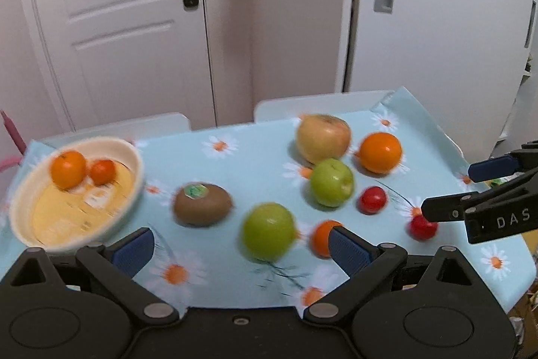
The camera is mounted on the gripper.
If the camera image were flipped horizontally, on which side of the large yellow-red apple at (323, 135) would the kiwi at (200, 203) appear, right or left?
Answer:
right
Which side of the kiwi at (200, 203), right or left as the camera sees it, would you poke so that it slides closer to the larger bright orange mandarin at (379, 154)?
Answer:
left
